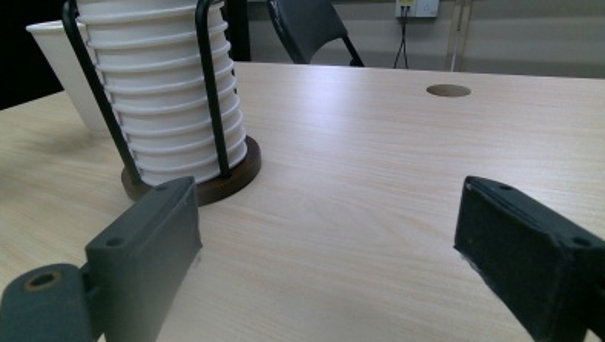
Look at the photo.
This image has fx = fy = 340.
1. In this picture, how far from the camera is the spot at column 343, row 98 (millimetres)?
Approximately 396 mm
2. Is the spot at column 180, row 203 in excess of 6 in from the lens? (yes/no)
No
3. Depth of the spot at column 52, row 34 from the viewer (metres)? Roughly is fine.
Approximately 0.29 m
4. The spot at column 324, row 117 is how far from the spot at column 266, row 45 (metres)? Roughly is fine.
Approximately 1.56 m
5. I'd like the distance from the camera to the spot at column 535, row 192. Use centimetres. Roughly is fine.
Approximately 22 cm
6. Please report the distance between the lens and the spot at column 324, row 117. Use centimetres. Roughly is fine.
Approximately 35 cm
